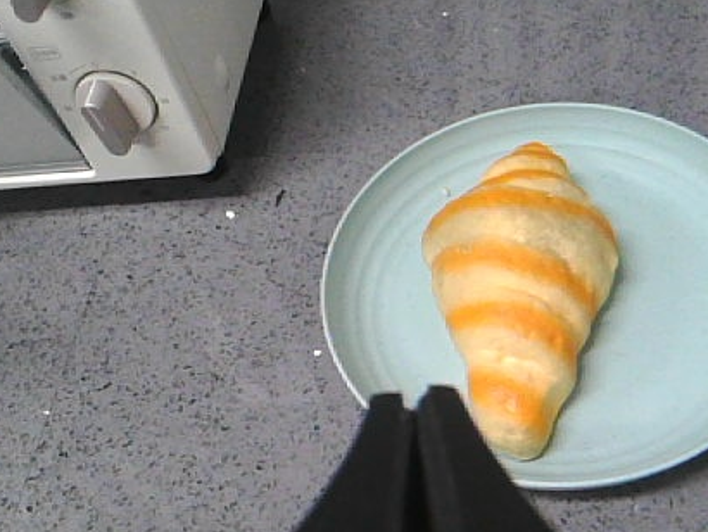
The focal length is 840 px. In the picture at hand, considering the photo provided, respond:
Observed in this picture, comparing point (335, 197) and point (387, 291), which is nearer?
point (387, 291)

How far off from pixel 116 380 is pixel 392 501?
0.334 m

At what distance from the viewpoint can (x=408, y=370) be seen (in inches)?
14.28

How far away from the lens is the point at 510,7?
510mm

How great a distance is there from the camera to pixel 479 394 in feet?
1.064

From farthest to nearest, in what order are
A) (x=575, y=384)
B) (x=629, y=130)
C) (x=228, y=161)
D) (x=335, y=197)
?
(x=228, y=161) > (x=335, y=197) > (x=629, y=130) > (x=575, y=384)

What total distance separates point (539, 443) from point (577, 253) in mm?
77

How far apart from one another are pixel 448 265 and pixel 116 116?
16.4 centimetres

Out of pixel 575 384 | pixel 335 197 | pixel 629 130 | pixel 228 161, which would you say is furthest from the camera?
pixel 228 161

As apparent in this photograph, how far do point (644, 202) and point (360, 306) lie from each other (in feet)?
0.466

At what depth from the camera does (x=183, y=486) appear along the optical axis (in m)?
0.358

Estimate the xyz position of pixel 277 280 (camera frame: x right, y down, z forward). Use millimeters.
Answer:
(-37, 7, 415)

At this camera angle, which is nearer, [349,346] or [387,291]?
[349,346]

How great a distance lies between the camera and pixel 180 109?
1.305ft

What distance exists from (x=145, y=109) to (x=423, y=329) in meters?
0.162

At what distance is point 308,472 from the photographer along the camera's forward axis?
0.349 m

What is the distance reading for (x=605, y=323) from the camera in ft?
1.165

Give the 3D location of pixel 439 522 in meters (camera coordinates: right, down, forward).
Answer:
(0.008, 0.025, 0.083)

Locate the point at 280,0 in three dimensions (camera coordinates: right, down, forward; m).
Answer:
(-0.049, -0.178, 0.567)

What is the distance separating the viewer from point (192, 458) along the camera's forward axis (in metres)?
0.365

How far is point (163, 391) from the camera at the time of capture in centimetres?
38.9

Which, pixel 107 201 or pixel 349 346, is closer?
pixel 349 346

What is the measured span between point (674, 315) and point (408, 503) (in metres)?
0.292
